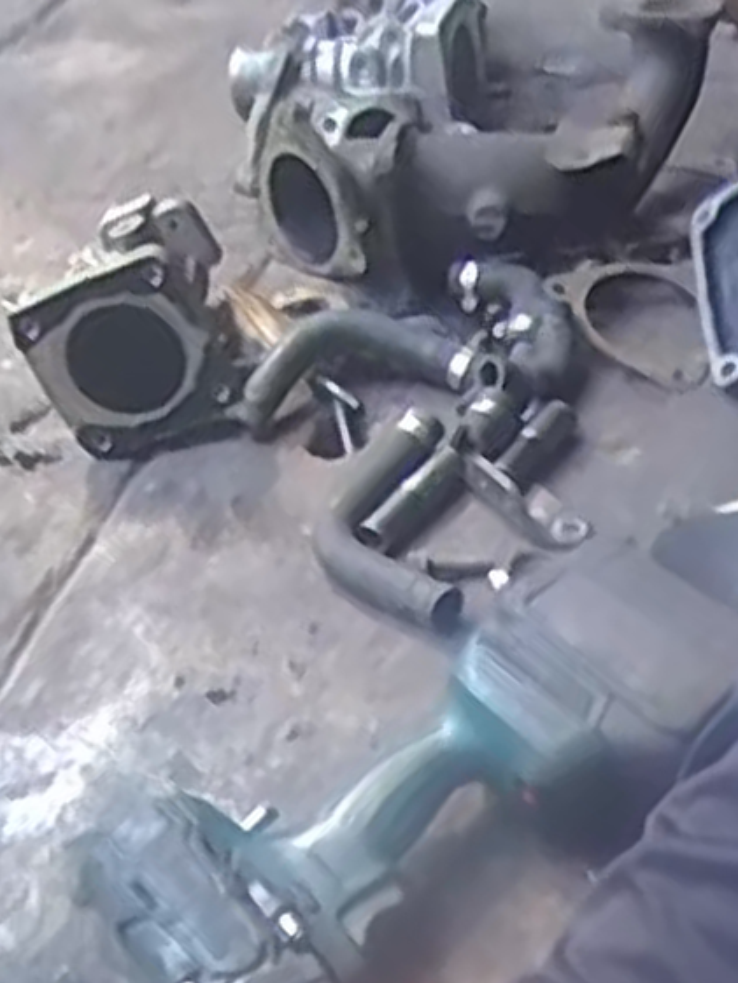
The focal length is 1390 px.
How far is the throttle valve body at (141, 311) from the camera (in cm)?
85.4
